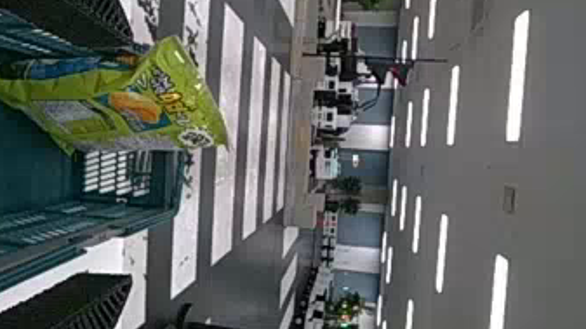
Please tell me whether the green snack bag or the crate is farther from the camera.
The crate
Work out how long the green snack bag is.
21.5 cm
